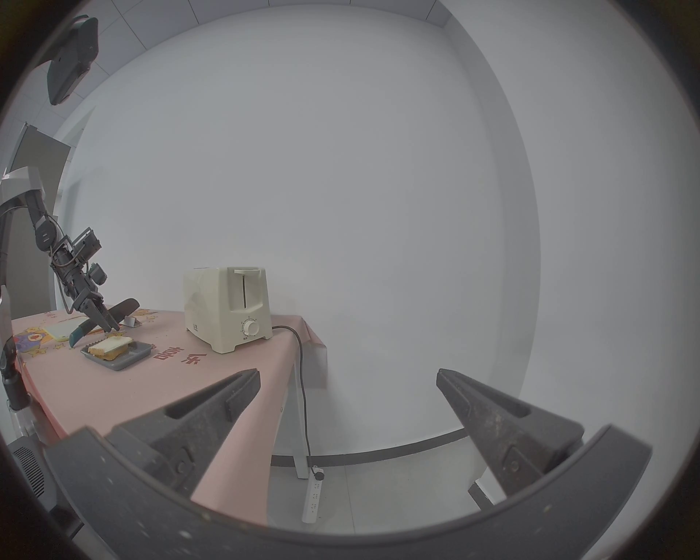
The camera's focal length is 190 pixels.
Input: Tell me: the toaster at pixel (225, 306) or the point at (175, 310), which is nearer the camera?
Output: the toaster at pixel (225, 306)
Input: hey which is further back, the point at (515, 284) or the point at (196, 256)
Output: the point at (515, 284)
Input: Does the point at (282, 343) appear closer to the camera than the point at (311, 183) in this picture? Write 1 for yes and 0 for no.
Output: 1
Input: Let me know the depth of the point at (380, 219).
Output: around 0.654 m
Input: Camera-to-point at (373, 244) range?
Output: around 0.654 m
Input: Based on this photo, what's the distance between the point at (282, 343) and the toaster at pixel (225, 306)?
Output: around 0.140 m
